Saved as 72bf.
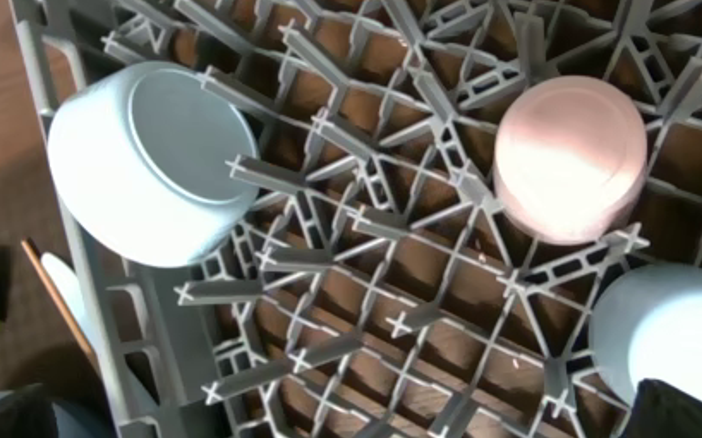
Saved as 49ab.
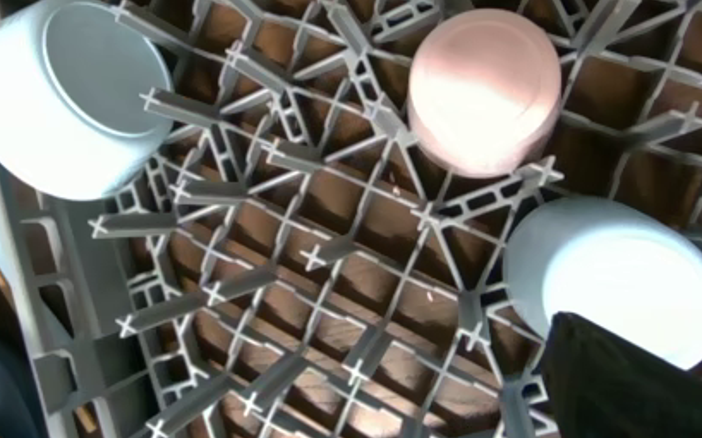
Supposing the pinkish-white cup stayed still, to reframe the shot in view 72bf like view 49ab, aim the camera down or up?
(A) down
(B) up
A
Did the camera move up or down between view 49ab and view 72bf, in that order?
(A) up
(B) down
A
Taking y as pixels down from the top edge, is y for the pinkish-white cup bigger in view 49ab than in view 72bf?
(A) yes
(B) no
B
